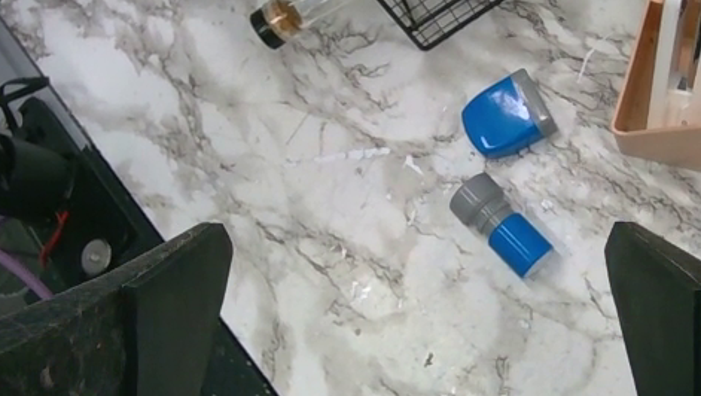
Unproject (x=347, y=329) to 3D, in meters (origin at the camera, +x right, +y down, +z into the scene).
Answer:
(0.000, 0.087, 0.440)

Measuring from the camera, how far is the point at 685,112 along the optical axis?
0.32 metres

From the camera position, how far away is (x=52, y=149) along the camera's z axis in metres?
0.60

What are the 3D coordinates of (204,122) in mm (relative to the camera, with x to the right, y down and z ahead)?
(-116, -61, 539)

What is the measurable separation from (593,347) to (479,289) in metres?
0.08

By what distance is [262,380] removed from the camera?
1.519 ft

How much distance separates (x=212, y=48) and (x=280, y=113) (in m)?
0.10

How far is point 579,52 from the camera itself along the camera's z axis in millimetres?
401

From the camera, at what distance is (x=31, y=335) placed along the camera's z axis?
0.09m

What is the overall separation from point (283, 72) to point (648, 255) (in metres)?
0.42

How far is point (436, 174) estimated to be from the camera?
1.416 feet

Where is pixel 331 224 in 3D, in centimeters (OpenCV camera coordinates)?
(-1.2, 1.8, 46.3)

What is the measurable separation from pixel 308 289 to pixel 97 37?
0.34 m

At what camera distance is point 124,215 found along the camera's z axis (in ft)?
1.80

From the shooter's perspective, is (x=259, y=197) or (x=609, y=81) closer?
(x=609, y=81)

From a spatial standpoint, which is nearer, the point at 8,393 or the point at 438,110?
the point at 8,393

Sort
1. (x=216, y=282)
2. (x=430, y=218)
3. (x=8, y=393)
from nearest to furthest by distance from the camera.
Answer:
(x=8, y=393), (x=216, y=282), (x=430, y=218)

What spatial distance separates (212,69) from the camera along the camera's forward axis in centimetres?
54.7

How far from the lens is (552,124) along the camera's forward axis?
15.21 inches

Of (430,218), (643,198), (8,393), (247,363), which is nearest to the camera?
(8,393)

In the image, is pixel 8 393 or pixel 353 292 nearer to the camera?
pixel 8 393

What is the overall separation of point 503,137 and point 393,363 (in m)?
0.16

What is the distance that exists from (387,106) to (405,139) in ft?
0.10
